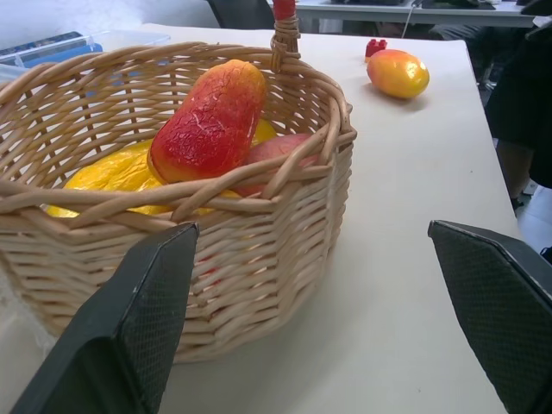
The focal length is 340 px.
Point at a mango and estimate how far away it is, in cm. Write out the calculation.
Pixel: (203, 141)
Opposite edges: (182, 104), (247, 153)
Size in the image = sqrt((247 - 182)**2 + (153 - 104)**2) = 81 px
True size ~ 4.5 cm
Depth = focal length * true size / size in the image = 340 * 4.5 / 81 = 18.9 cm
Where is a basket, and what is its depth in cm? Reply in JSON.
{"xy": [70, 112], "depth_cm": 22.5}
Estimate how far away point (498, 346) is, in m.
0.07
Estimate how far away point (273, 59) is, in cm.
23.2
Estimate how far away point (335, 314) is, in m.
0.19
